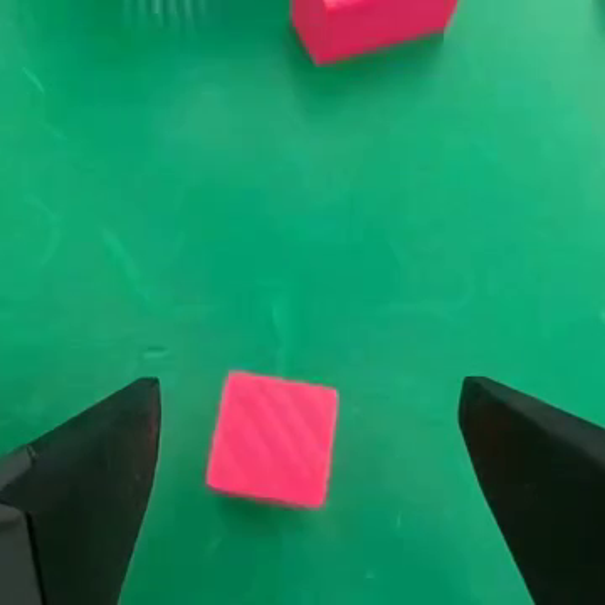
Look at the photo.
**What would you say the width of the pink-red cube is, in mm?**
27

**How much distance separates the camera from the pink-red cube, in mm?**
126

